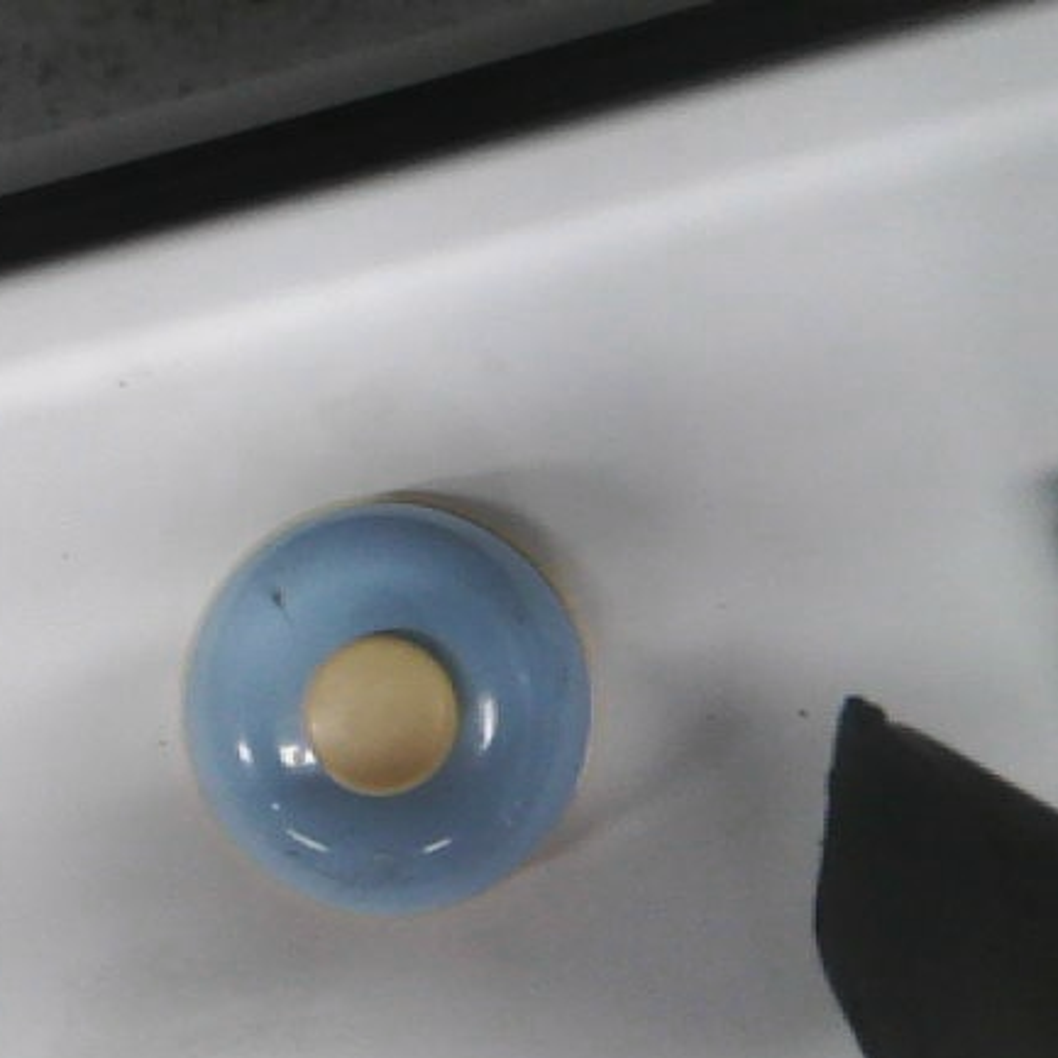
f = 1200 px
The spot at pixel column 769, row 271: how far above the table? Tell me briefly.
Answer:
Its height is 0.0 inches.
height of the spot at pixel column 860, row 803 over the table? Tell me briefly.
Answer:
Its height is 3.8 inches.
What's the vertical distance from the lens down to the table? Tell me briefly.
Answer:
It's 7.7 inches up.
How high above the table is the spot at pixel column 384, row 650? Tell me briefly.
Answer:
It's 1.7 inches up.
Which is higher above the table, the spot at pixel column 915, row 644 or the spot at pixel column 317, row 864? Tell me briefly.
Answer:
The spot at pixel column 317, row 864 is higher.
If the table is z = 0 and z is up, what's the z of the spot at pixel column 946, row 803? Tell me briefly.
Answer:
It's 4.3 inches up.
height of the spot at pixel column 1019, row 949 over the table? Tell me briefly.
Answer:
It's 4.6 inches up.
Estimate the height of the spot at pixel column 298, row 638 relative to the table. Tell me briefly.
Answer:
Its height is 1.5 inches.
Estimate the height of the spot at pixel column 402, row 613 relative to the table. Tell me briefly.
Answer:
Its height is 1.5 inches.
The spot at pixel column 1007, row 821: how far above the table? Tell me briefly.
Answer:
It's 4.5 inches up.
